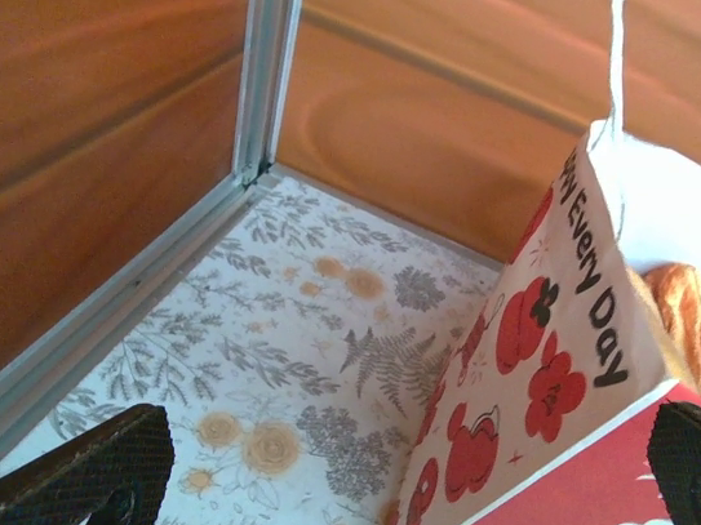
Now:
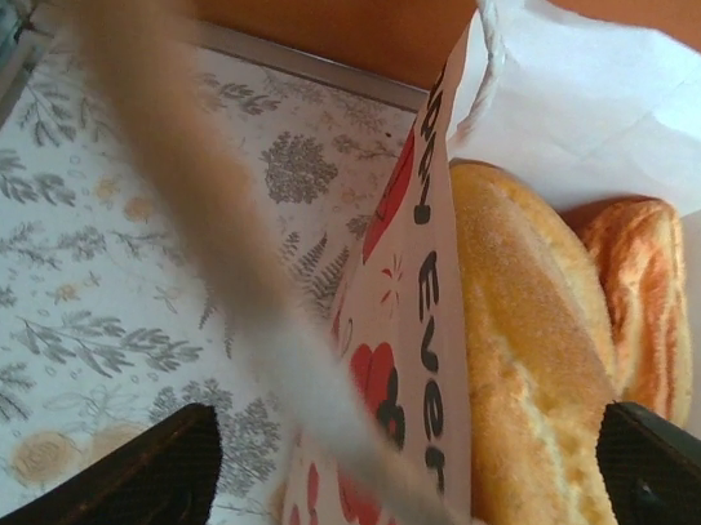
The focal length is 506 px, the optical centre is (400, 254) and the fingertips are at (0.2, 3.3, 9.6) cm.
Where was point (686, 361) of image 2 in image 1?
out of view
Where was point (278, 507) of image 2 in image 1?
[384, 519]
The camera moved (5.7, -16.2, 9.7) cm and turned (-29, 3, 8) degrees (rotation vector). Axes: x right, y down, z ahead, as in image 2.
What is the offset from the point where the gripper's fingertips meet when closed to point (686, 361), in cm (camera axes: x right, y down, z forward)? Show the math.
Same point in image 1: out of view, so can't triangulate
Depth ≈ 20.3 cm
Right of the camera ≈ 11.6 cm
Down from the camera ≈ 4.4 cm
From the fingertips = (right, down, depth) - fingertips = (11.6, 4.4, 20.3) - (0.2, 3.3, 9.6) = (11.4, 1.1, 10.7) cm
Would closing now pinch that exact spot? no
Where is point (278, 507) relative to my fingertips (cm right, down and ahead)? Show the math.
Same point in image 1: (384, 519)
Lens distortion: small
Corrected for the turn = (384, 519) rotated by (29, -3, -8) degrees = (376, 244)
Parallax in y = 244 - 507 = -263 px
Pixels from centre = 244 - 254 = -10 px
Depth = (focal length · move down - pixels from centre · move ahead) / parallax = (506 · (-16.2) - (-10) · 9.7) / (-263) = (-8197.2 - (-97)) / (-263) = -8100.2 / (-263) = 30.8 cm
Right of the camera ≈ -7.6 cm
Down from the camera ≈ 15.6 cm
From the fingertips = (right, down, depth) - fingertips = (-7.6, 15.6, 30.8) - (0.2, 3.3, 9.6) = (-7.8, 12.3, 21.2) cm
Would closing now pinch that exact spot? no
